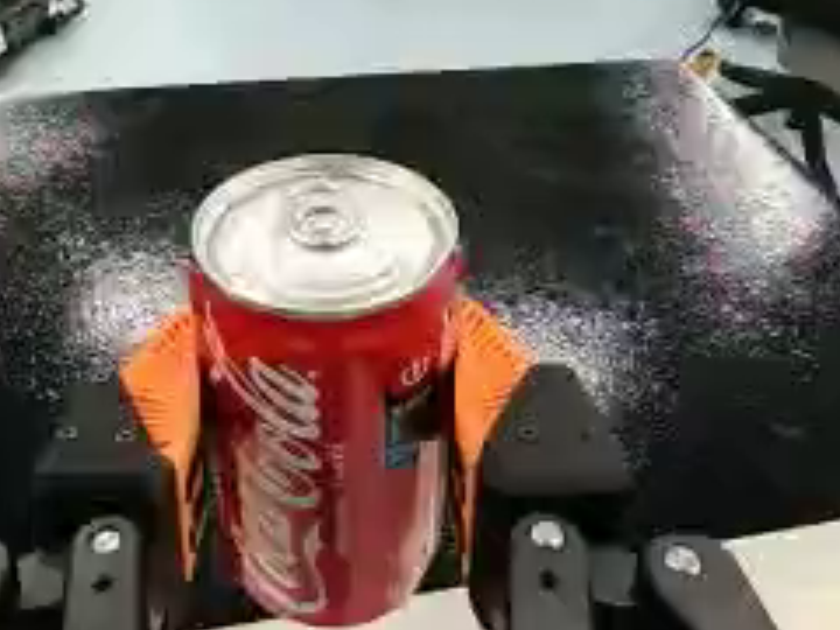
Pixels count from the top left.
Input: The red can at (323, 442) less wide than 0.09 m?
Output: Yes.
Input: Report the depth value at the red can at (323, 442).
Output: Approximately 6.6 in.
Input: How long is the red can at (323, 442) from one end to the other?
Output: Approximately 4.3 in.
